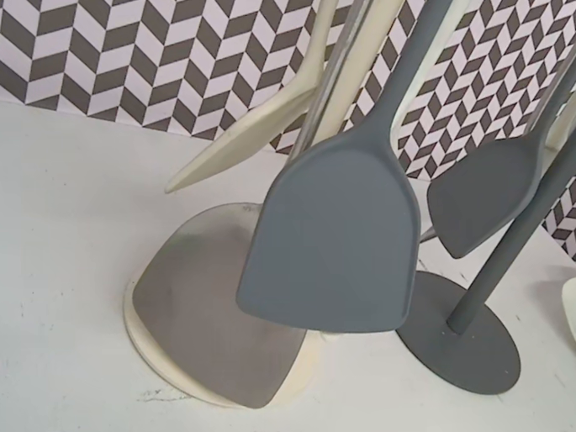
How do the spot at (123,372) and the spot at (449,371) compare, which is closer to the camera?
Answer: the spot at (123,372)
What distance separates the spot at (352,265) from the camera?
Answer: 29 cm
So how far away from us is the spot at (508,243) in this picture?
Answer: 45 cm
Can you tell how far the spot at (1,10) is from the camera?
Answer: 46 cm
